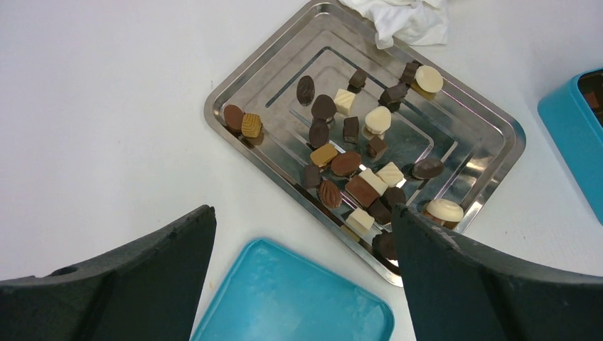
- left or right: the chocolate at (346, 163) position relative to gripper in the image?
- right
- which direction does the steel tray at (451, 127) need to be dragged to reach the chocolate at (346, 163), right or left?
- left
